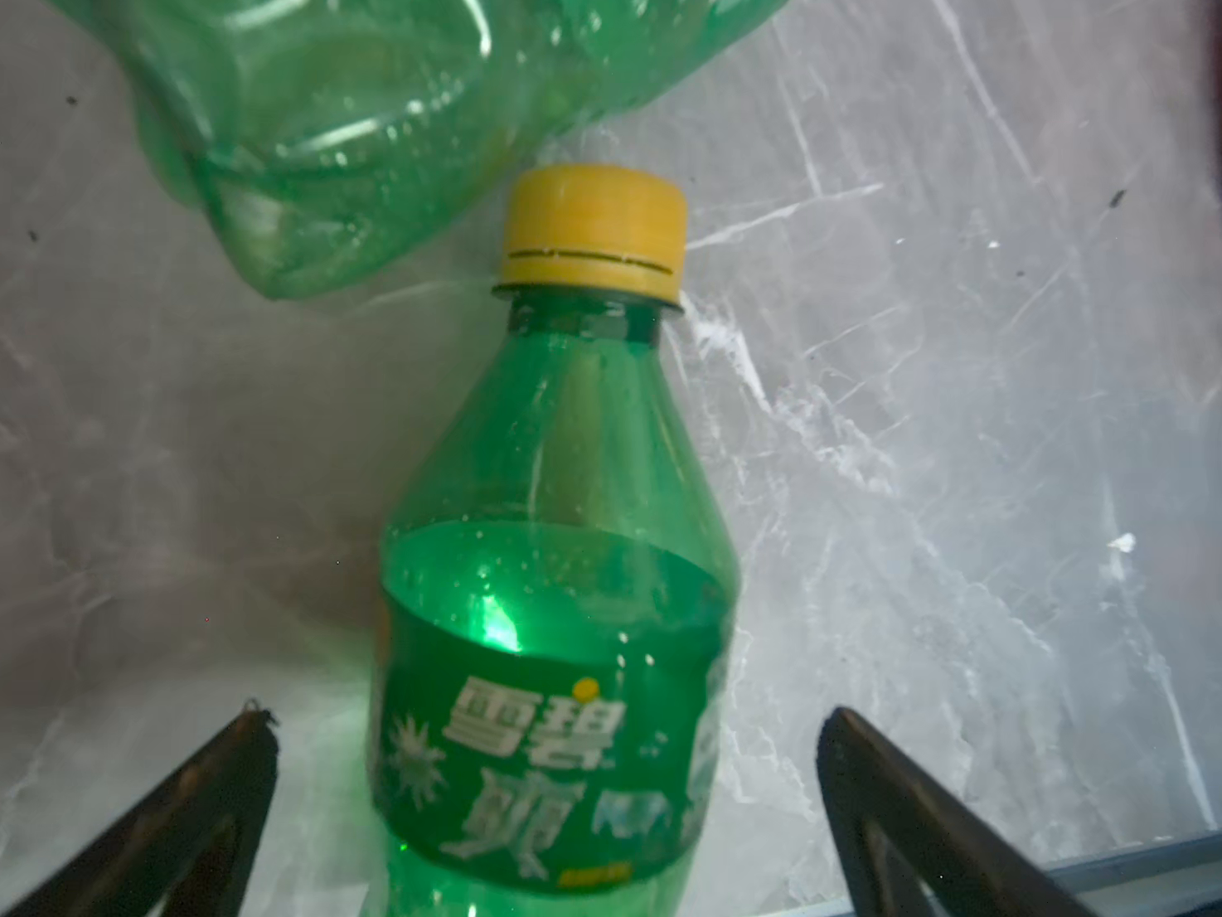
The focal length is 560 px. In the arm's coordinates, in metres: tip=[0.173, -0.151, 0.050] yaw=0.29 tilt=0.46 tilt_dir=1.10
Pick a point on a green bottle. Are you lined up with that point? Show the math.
Green bottle: at (560, 577)
Spot straight below the gripper: (544, 747)
Error right in the picture ~ -0.003 m
Error up in the picture ~ 0.034 m
Picture right, in the arm's axes = (cos(yaw), sin(yaw)) = (cos(0.29), sin(0.29)) = (0.958, 0.286)
Picture up, in the arm's axes = (-sin(yaw), cos(yaw)) = (-0.286, 0.958)
Move = error right * picture right + error up * picture up = -0.003 * (0.958, 0.286) + 0.034 * (-0.286, 0.958) = (-0.013, 0.032) m
Target = tip + move = (0.173, -0.151) + (-0.013, 0.032) = (0.160, -0.119) m
Length of the move = sqrt((-0.013)**2 + 0.032**2) = 0.035 m
Lined up (within 0.02 m)? 0.035 >= 0.02, so no
